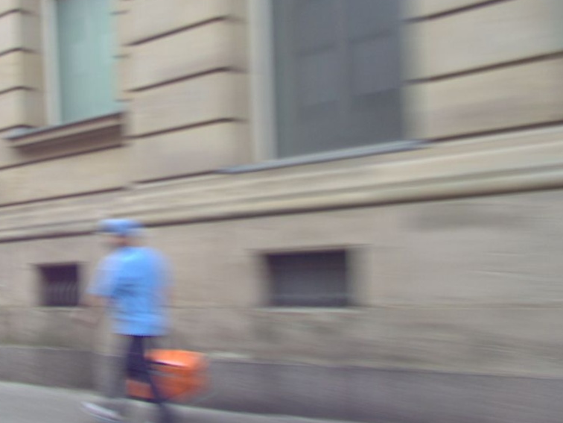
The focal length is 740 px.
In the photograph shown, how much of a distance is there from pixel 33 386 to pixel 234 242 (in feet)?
10.8

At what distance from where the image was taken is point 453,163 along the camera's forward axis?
237 inches

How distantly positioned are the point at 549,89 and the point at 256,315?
8.81 ft

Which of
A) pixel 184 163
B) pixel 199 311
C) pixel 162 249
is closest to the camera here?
pixel 162 249

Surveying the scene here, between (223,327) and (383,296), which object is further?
(223,327)

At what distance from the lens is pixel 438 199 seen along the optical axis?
5878 millimetres

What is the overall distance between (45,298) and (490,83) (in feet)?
16.7

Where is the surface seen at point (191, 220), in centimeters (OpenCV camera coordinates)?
(-82, 7, 692)

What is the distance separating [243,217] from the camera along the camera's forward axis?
6644 millimetres

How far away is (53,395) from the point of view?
756cm

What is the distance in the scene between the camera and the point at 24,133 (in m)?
8.57

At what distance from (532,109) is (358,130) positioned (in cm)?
154

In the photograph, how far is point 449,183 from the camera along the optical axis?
5875 millimetres

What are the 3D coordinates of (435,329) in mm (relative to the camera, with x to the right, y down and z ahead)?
(1102, 853, 5846)

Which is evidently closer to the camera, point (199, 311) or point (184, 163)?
point (199, 311)

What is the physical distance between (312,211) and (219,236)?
0.90 meters

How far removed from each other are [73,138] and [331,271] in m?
3.50

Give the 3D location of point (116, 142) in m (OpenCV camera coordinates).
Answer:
(-1.77, -0.74, 8.02)

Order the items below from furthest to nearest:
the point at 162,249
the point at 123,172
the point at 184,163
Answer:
the point at 123,172 > the point at 184,163 > the point at 162,249

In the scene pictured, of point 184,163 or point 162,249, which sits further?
point 184,163

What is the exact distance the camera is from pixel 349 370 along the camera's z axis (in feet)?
20.0

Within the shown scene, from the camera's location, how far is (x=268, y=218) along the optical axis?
652cm

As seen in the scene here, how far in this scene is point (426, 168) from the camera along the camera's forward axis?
6.08m
